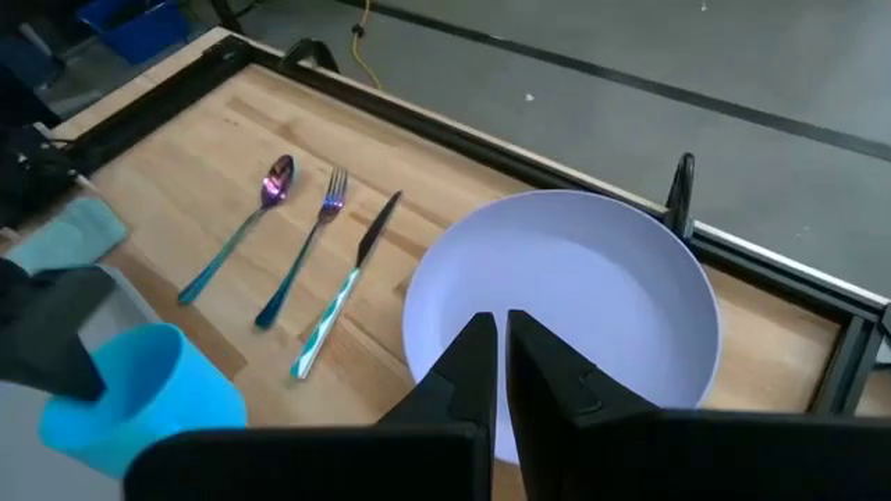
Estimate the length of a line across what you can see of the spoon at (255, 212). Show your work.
Actual span ~ 19.6 cm
Edges: (190, 303), (293, 161)
Span in pixels = sqrt((293 - 190)**2 + (303 - 161)**2) = 175 px
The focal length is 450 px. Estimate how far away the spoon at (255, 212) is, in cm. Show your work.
Distance = focal length * actual span / span in pixels = 450 * 19.6 / 175 = 50.4 cm
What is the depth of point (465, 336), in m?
0.089
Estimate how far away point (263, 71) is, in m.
0.723
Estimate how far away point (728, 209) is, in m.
1.420
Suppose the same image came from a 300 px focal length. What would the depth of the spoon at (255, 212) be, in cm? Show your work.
Distance = focal length * actual span / span in pixels = 300 * 19.6 / 175 = 33.6 cm
